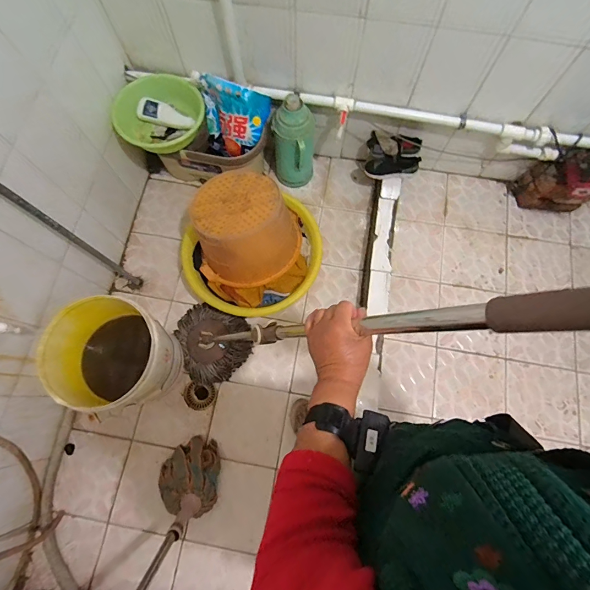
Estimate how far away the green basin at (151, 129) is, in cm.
123.3
